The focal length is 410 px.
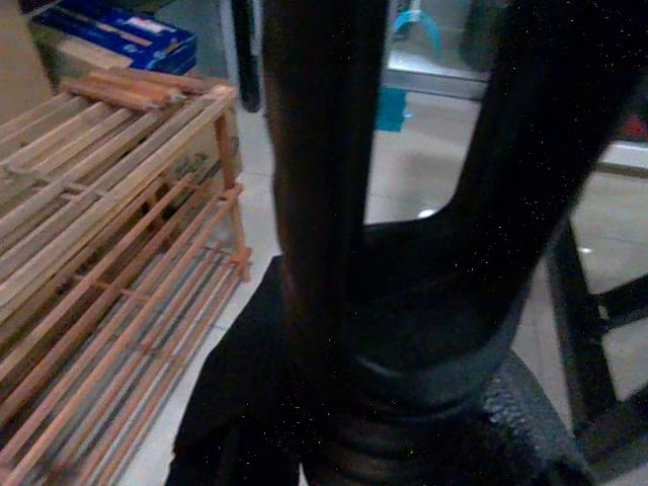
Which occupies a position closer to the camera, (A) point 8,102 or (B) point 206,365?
(B) point 206,365

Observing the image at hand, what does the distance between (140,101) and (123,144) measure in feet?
0.250

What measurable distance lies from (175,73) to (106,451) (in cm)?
73.0

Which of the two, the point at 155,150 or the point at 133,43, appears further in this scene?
the point at 133,43

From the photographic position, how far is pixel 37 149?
1.744 feet

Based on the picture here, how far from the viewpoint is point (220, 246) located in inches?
35.64

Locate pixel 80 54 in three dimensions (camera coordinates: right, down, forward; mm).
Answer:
(-454, -343, 749)

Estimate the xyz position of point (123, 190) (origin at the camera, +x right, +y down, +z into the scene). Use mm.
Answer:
(-235, -58, 470)

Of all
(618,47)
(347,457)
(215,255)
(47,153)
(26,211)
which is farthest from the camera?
(215,255)

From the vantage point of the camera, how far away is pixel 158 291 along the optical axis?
2.144 feet

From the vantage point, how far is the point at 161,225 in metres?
0.783

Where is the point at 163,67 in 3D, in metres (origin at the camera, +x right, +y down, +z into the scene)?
(-0.332, -0.351, 0.824)

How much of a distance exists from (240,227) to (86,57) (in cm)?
41.6

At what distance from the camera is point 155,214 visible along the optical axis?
69.3 centimetres

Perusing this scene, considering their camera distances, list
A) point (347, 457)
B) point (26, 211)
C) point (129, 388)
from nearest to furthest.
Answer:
point (347, 457) < point (26, 211) < point (129, 388)

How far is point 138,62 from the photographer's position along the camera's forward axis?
2.516 feet

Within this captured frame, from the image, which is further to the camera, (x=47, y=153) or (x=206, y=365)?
(x=47, y=153)

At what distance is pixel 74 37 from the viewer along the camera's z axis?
0.769 m

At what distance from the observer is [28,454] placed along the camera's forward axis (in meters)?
0.460

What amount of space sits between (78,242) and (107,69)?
1.281 feet

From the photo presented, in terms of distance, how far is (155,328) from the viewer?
0.778m

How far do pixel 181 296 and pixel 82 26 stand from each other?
0.554m

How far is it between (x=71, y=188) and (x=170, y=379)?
0.416m
